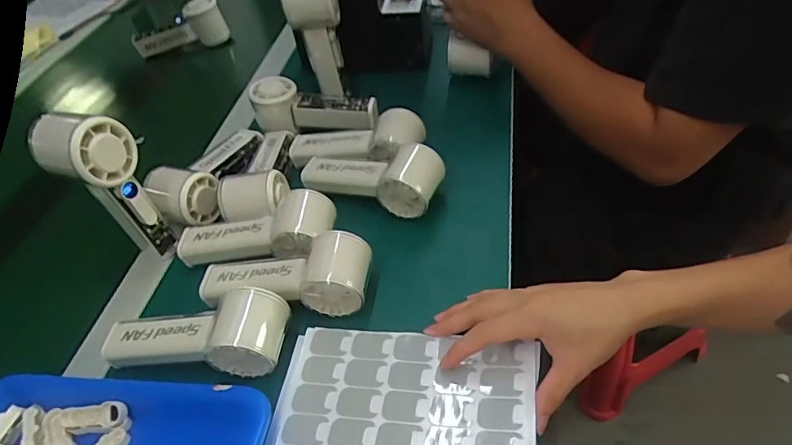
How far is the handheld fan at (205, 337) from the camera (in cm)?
40.9
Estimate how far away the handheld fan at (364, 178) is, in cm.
52.6
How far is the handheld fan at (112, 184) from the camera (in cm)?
46.8
